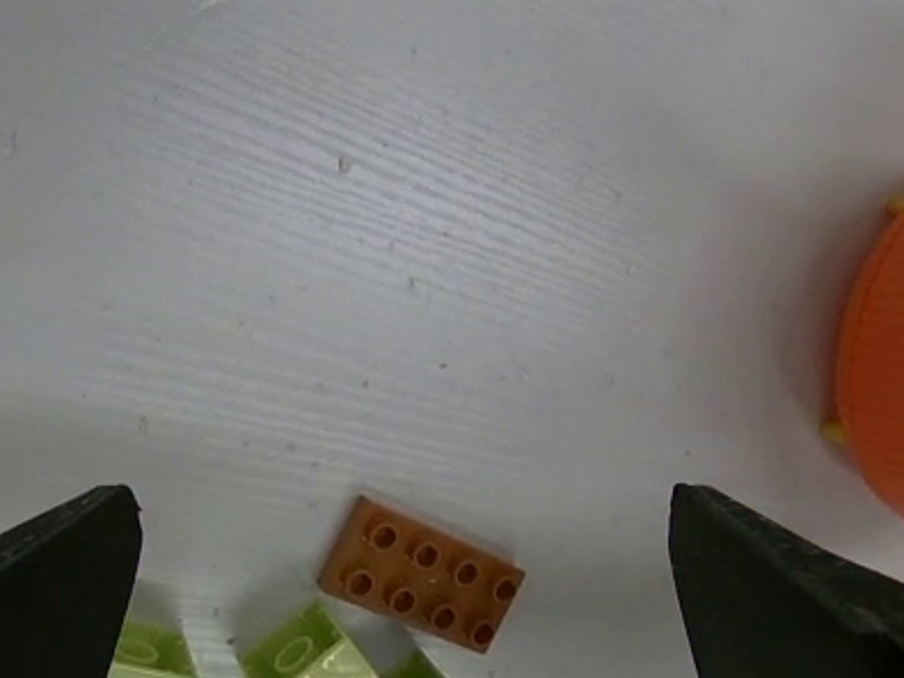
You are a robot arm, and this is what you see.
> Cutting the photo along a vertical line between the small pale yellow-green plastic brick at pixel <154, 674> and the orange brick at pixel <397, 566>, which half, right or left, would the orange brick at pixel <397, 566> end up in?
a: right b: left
a
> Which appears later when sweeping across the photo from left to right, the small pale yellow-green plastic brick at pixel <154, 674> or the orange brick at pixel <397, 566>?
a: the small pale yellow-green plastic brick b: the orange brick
b
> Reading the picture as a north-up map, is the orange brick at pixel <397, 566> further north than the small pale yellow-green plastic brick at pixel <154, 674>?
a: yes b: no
a
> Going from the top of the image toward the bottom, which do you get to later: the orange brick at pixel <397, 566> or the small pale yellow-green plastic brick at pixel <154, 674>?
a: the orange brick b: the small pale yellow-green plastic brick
b
